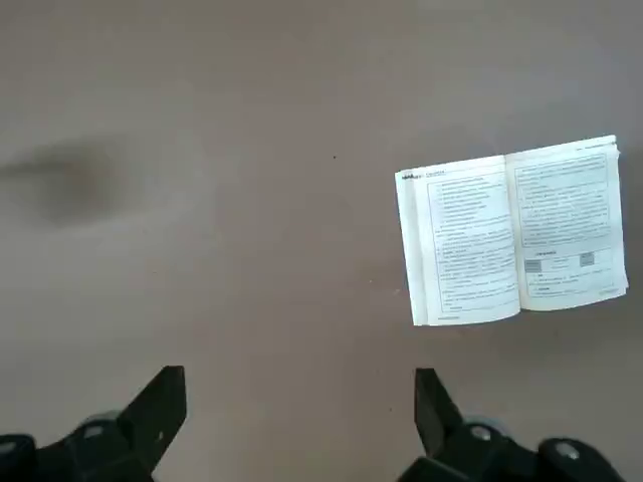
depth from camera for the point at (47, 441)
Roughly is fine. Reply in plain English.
Its depth is about 610 millimeters.

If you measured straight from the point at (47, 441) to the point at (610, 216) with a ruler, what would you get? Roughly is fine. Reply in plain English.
Close to 946 millimeters.

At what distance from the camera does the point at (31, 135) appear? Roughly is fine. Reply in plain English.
It's 551 millimeters away.

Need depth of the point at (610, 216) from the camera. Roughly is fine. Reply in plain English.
It's about 596 millimeters away.

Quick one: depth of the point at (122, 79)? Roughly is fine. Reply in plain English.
Depth: 547 millimeters.

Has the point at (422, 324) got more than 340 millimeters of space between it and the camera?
yes

